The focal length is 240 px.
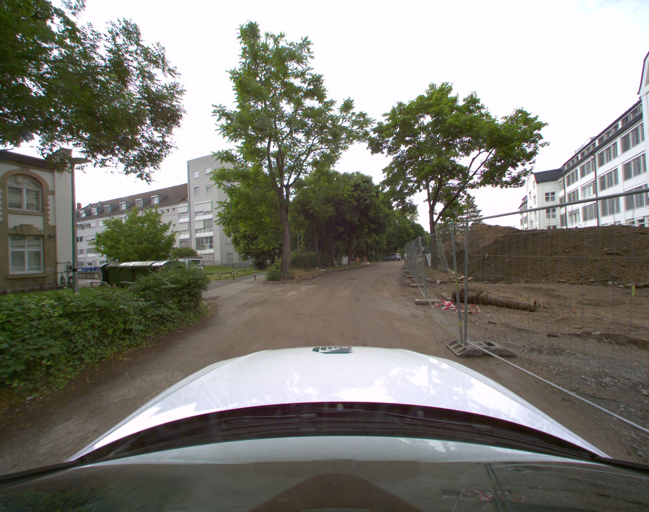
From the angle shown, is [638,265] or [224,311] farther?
[638,265]

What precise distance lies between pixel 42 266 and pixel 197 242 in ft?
109

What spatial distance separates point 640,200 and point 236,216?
49383 millimetres

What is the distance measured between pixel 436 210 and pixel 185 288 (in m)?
17.7

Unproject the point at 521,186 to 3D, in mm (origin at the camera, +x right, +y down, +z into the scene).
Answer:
(8959, -3135, 11316)

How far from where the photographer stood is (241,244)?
93.4 ft

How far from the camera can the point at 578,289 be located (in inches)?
310

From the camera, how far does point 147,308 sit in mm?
4720

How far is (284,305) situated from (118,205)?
2638 inches

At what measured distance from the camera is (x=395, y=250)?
2608 inches

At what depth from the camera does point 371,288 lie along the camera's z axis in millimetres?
10755

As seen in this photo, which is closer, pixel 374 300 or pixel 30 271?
pixel 374 300

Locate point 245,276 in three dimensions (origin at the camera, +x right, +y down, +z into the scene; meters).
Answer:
(-6.62, 1.72, 19.28)

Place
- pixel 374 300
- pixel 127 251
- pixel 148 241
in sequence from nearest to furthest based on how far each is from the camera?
pixel 374 300 → pixel 127 251 → pixel 148 241

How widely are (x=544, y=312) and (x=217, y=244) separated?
44299 millimetres

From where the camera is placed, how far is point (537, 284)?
9.16m

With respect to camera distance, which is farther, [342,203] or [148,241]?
[148,241]

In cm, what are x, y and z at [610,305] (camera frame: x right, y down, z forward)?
(690, 124, 594)

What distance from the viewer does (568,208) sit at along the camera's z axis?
172ft

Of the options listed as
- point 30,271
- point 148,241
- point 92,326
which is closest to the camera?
point 92,326

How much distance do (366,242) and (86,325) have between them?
4305 centimetres

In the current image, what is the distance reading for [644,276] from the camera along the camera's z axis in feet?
27.2

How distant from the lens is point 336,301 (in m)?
7.94
